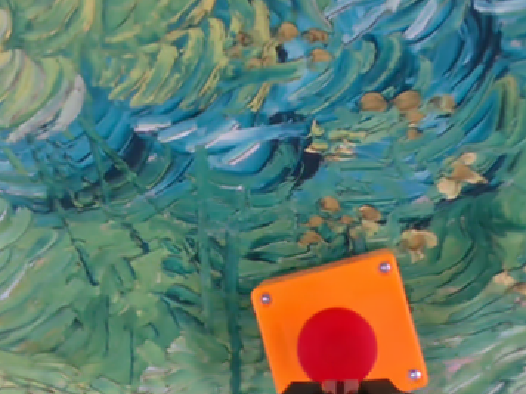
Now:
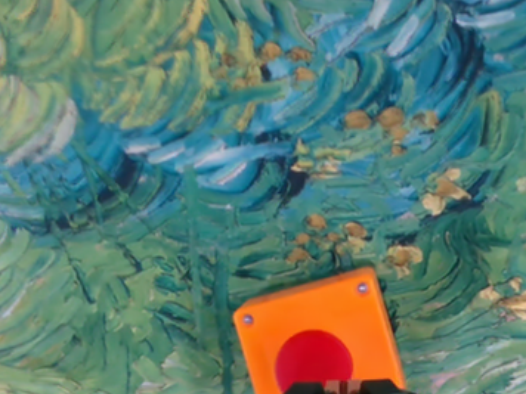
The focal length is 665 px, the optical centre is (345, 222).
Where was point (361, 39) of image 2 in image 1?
[379, 21]
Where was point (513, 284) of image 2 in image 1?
out of view
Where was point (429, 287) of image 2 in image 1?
[443, 271]
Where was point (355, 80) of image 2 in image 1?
[372, 62]
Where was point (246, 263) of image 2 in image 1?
[257, 246]
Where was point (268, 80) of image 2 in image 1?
[283, 60]
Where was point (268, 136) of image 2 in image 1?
[282, 117]
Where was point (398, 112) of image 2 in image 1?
[414, 96]
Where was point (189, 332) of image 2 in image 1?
[197, 316]
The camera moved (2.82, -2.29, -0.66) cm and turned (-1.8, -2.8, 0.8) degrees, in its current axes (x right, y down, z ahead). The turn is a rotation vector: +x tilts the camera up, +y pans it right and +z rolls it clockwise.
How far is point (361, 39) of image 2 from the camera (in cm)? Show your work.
Same point in image 1: (379, 21)
Lens distortion: small
Corrected for the turn = (379, 21) rotated by (1.8, 2.8, -0.8) degrees = (409, -3)
Disparity in x = 409 - 361 = 48 px
Pixels from centre = 409 - 345 = 64 px
Depth = (focal length × move right - pixels from centre × move ahead) / disparity = (665 × 2.82 - 64 × (-0.66)) / 48 = (1875.3 - (-42.24)) / 48 = 1917.54 / 48 = 39.9 cm
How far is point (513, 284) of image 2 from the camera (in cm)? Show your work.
Same point in image 1: out of view, so can't triangulate
Depth ≈ 40.5 cm
